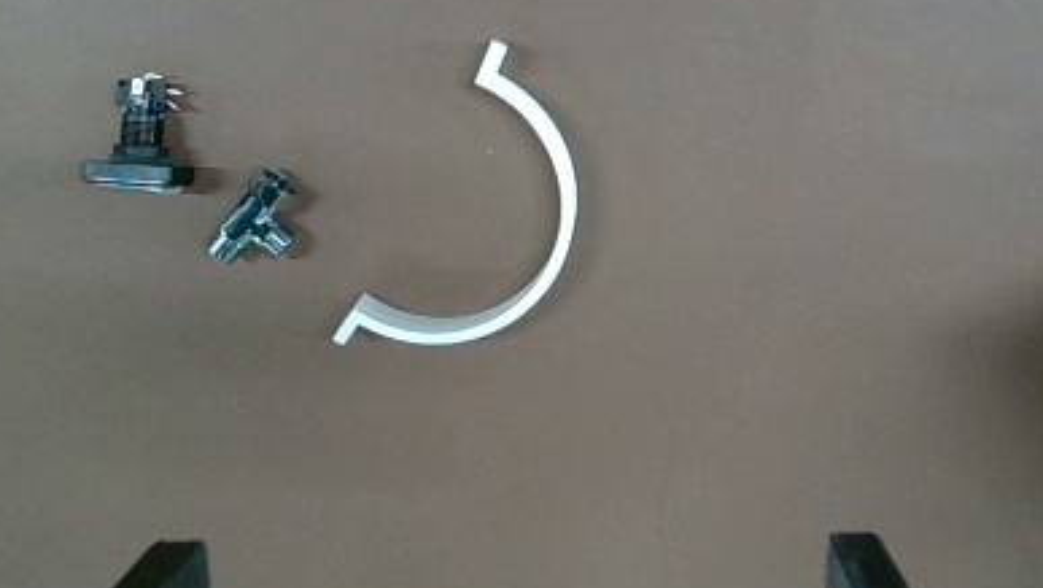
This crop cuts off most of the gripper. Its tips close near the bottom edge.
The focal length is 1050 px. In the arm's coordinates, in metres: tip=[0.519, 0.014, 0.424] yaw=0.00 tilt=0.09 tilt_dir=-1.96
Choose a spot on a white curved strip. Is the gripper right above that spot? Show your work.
White curved strip: pixel (435, 330)
Where the gripper would land: (599, 143)
Offset right in the image ~ -0.095 m
Offset up in the image ~ -0.105 m
Image right, in the arm's axes = (cos(yaw), sin(yaw)) = (cos(0.00), sin(0.00)) = (1.000, 0.000)
Image up, in the arm's axes = (-sin(yaw), cos(yaw)) = (0.000, 1.000)
Move = offset right * image right + offset up * image up = -0.095 * (1.000, 0.000) + (-0.105) * (0.000, 1.000) = (-0.095, -0.105) m
Target = tip + move = (0.519, 0.014) + (-0.095, -0.105) = (0.424, -0.091) m
Distance to move = sqrt((-0.095)**2 + (-0.105)**2) = 0.142 m
Lined up (within 0.02 m)? 0.142 >= 0.02, so no
